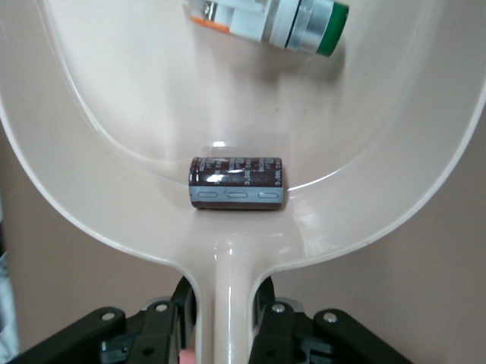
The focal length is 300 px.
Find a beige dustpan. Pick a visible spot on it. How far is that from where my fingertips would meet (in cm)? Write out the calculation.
Where the fingertips would meet: pixel (226, 296), depth ≈ 16.4 cm
Beige dustpan: pixel (137, 114), depth ≈ 18.7 cm
Forward = object depth - fingertip depth = 18.7 - 16.4 = 2.3 cm
Right of the fingertips ≈ -5.9 cm
Down from the fingertips ≈ -10.8 cm
Total distance = √(forward² + right² + down²) = √(2.3² + (-5.9)² + (-10.8)²) = 12.5 cm
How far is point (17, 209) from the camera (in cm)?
39.4
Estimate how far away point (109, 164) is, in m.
0.179
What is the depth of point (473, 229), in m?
0.303
